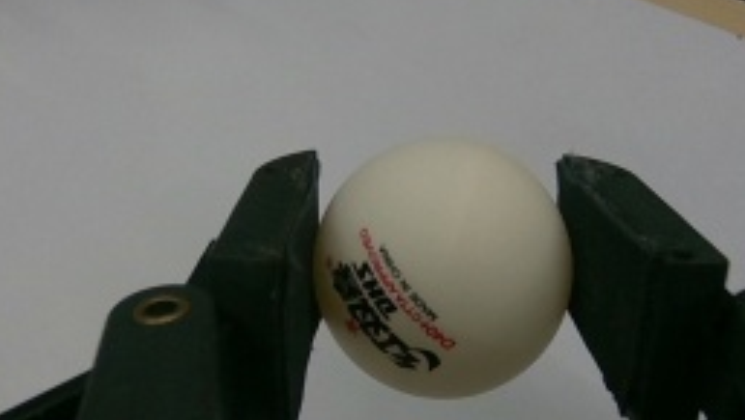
Q1. Tell me if the white table tennis ball at 442,241 is wider than 0.9 in. Reply YES or NO.
A1. YES

